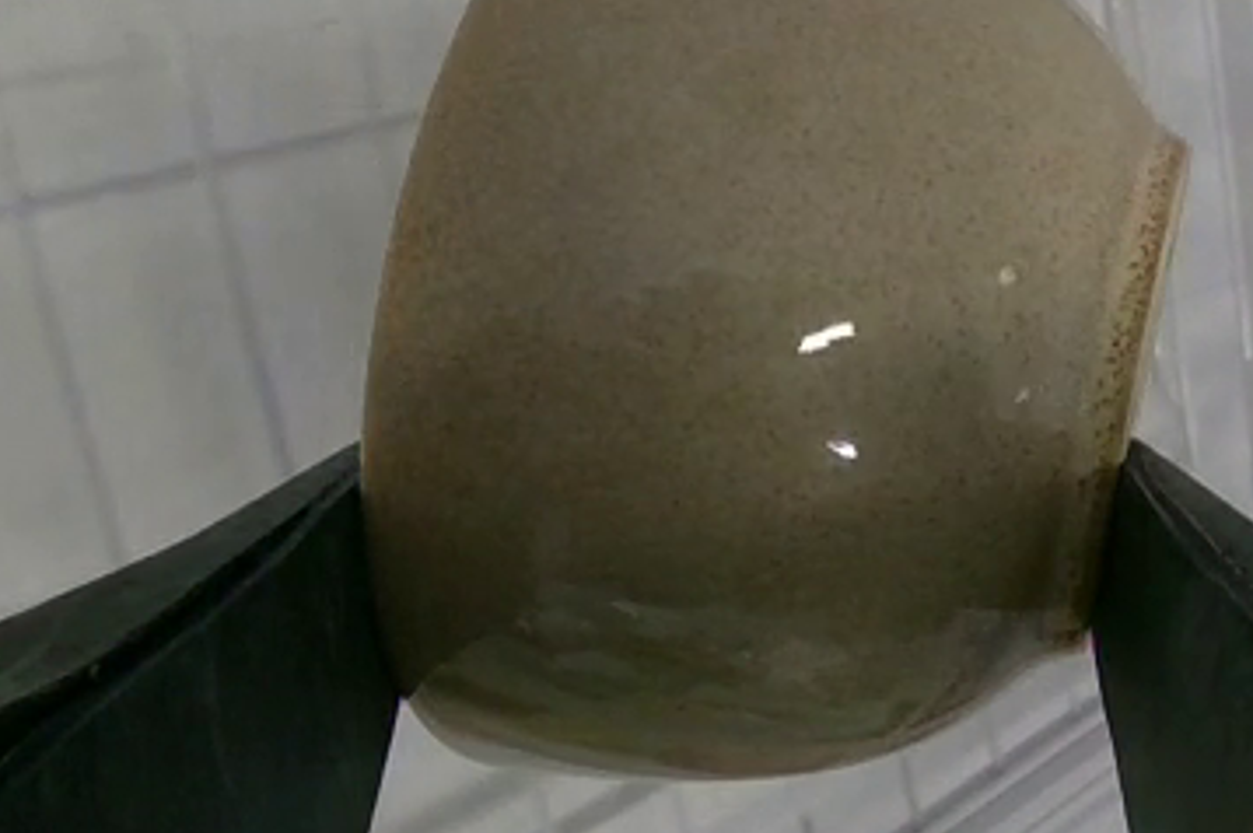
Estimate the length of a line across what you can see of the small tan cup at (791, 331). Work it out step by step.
True size ≈ 6.8 cm
Opposite edges: (394, 241), (1132, 408)
Size in the image = sqrt((1132 - 394)^2 + (408 - 241)^2) = 757 px
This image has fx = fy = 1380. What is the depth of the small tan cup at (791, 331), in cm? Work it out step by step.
Distance = focal length * true size / size in the image = 1380 * 6.8 / 757 = 12.4 cm
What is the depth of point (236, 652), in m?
0.10
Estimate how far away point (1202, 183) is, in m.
0.41
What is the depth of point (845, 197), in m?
0.12
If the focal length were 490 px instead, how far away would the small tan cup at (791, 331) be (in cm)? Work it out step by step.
Distance = focal length * true size / size in the image = 490 * 6.8 / 757 = 4.4 cm
